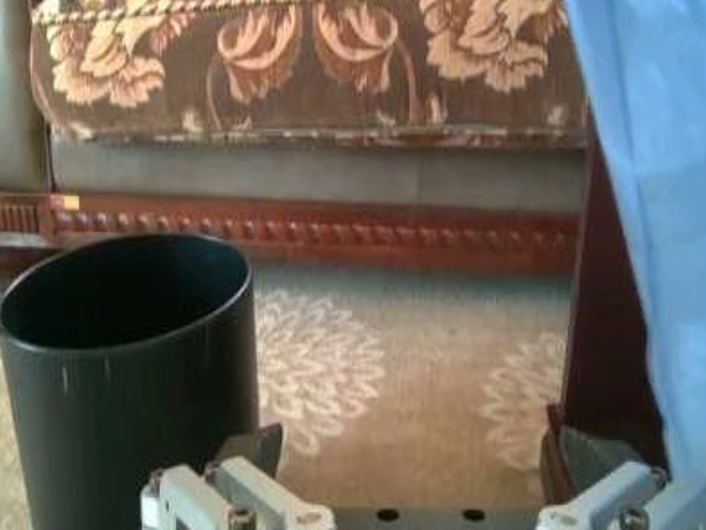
real distance the point at (273, 266) to the point at (426, 277)	12.7 in
which farther the point at (221, 340) vs the point at (412, 200)	the point at (412, 200)
measured depth of the point at (505, 223)	39.8 in
farther target (the point at (36, 133), the point at (273, 266))	the point at (273, 266)
the point at (74, 88)/the point at (426, 277) closer to camera	the point at (74, 88)
